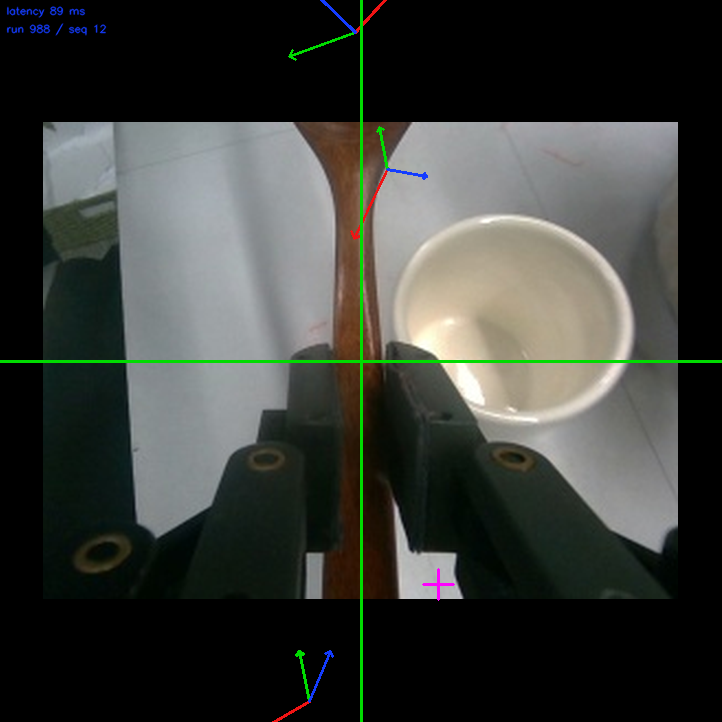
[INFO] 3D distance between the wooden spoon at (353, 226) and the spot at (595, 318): 8.1 cm
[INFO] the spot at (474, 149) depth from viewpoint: 24.0 cm
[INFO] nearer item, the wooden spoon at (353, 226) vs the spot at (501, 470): The spot at (501, 470)
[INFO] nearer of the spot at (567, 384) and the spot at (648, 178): The spot at (567, 384)
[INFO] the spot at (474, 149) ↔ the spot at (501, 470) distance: 21.2 cm
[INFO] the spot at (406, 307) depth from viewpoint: 13.7 cm
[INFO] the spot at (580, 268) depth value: 14.2 cm
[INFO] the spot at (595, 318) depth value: 14.1 cm
